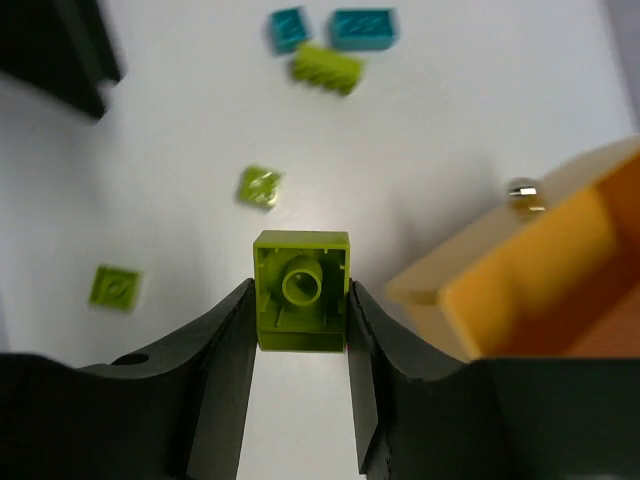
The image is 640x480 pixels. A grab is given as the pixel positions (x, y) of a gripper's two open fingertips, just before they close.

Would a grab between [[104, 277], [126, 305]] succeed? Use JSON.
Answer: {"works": false, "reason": "too_narrow"}

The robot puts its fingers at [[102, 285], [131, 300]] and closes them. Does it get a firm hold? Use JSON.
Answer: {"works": false, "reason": "too_narrow"}

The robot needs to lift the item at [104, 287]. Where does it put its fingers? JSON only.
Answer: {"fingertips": [[84, 282], [154, 293]]}

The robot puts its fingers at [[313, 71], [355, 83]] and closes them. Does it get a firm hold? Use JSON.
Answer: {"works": false, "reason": "finger_hits_object"}

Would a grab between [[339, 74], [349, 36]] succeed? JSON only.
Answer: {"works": false, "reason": "finger_hits_object"}

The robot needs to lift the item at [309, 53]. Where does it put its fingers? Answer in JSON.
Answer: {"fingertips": [[281, 65], [365, 81]]}

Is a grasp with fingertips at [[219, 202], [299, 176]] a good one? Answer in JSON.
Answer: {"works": true}

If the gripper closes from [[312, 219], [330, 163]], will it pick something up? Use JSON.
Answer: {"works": false, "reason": "misses"}

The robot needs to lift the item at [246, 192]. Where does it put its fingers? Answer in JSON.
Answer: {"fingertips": [[230, 180], [288, 197]]}

